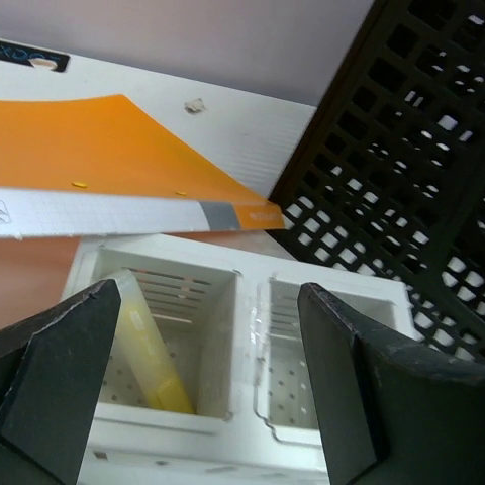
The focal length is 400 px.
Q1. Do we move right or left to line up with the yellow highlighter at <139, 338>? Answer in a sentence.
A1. To line up with the yellow highlighter at <139, 338>, the gripper must shift left.

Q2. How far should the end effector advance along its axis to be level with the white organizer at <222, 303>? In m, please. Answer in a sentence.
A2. Ignoring sideways offset, the white organizer at <222, 303> is ahead of the fingertips along the tool axis by 0.037 metres.

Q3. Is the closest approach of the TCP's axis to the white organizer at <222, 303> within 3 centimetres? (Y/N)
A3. N

